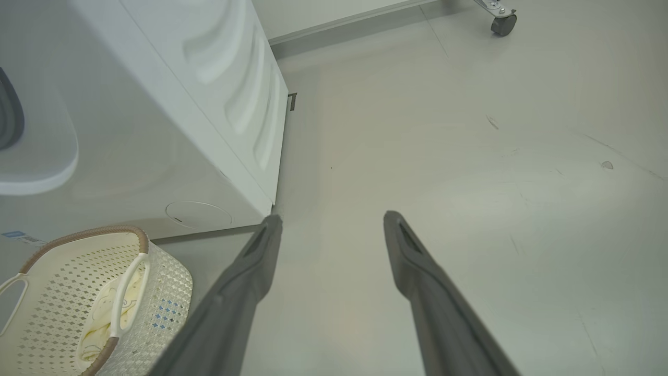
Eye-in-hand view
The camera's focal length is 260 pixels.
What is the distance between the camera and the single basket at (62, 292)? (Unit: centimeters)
45.5 cm.
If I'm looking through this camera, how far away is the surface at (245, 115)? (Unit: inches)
17.3 in.
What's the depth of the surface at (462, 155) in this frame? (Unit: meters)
0.493 m.
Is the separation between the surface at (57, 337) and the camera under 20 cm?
No.
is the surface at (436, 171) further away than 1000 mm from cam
No.
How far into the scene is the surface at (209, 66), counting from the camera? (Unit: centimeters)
35.8 cm.
